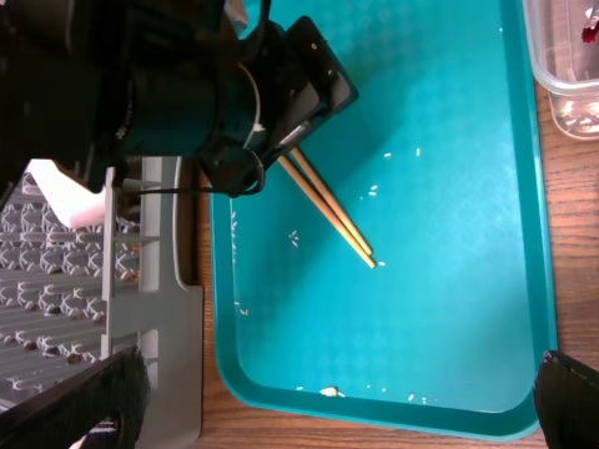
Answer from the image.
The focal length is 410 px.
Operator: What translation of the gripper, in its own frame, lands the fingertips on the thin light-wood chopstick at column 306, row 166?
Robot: 0.032 metres left, 0.036 metres down, 0.286 metres forward
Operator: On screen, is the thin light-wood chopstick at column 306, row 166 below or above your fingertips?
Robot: above
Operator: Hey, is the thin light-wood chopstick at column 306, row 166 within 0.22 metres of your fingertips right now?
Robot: no
